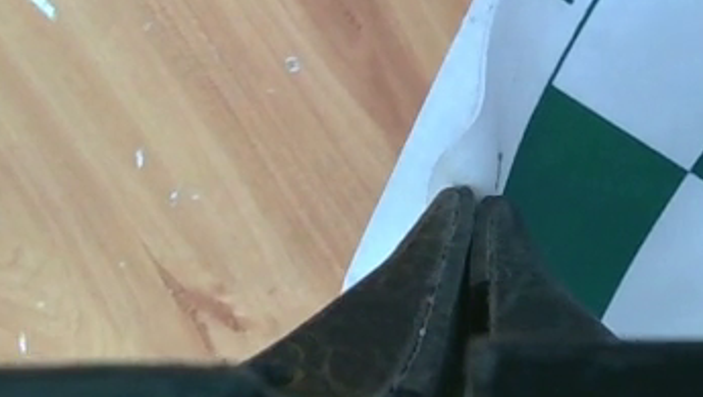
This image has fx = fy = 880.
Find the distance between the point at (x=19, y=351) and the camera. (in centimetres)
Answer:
22.0
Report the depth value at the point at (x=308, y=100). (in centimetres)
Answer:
18.6
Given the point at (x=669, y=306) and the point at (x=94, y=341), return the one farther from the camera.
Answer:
point at (x=94, y=341)
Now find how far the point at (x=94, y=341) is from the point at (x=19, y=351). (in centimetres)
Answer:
1.8
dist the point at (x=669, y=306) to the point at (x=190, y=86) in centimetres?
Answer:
11.0
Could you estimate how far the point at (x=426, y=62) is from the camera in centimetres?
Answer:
17.8
